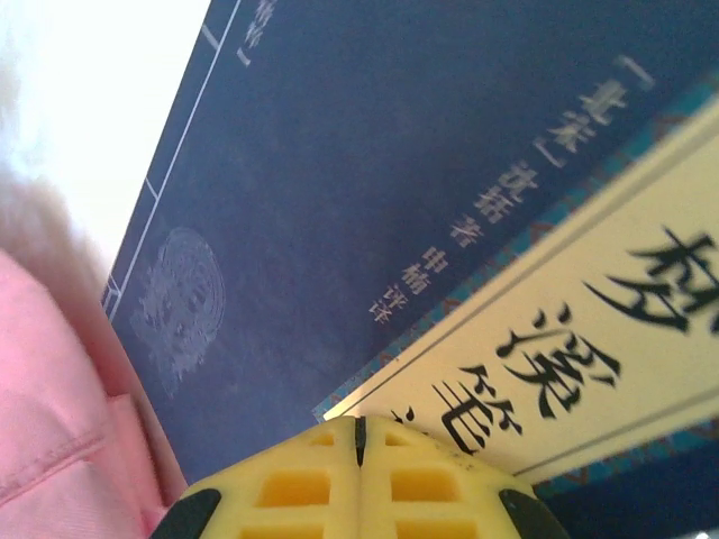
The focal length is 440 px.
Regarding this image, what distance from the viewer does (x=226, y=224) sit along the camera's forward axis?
11.9 cm

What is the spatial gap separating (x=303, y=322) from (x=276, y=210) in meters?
0.03

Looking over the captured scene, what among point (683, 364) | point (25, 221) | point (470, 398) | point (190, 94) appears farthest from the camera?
point (25, 221)

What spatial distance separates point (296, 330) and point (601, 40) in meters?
0.08

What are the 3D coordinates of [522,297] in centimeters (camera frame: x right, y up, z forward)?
(2.7, -0.4, 7.2)

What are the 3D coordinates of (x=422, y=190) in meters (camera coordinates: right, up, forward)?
(0.012, 0.015, 0.081)

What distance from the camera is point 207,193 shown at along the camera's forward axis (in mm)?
122

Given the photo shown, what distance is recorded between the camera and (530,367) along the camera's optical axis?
0.07 meters

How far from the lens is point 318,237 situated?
98 millimetres

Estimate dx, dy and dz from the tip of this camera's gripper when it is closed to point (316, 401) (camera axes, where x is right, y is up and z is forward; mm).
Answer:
(-11, 4, 14)

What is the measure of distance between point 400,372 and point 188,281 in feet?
0.26

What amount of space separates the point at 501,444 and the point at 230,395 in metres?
0.08

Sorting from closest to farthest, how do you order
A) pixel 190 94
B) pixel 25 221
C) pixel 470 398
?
1. pixel 470 398
2. pixel 190 94
3. pixel 25 221

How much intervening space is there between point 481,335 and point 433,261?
0.02 meters

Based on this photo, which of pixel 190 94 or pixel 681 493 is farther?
pixel 190 94

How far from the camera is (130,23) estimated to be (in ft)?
0.44

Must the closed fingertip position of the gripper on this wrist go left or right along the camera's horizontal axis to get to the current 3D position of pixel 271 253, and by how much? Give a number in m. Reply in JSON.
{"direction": "left", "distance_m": 0.022}

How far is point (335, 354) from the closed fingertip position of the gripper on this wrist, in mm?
20

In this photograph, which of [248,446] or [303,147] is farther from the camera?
[248,446]

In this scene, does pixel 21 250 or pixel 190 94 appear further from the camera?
pixel 21 250

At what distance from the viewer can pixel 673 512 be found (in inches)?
2.57

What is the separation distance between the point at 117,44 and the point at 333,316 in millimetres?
118

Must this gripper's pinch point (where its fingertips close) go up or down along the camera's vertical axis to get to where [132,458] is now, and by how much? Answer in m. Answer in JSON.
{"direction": "down", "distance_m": 0.039}

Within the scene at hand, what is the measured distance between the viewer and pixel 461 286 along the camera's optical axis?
7.9cm

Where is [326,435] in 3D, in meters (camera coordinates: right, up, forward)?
(-0.006, -0.030, 0.081)

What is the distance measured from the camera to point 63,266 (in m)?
0.21

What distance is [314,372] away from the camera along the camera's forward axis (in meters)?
0.11
